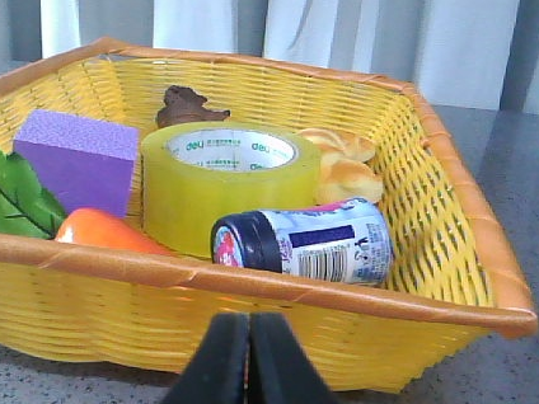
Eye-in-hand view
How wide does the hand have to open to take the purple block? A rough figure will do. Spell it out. six centimetres
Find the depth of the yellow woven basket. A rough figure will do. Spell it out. thirty-three centimetres
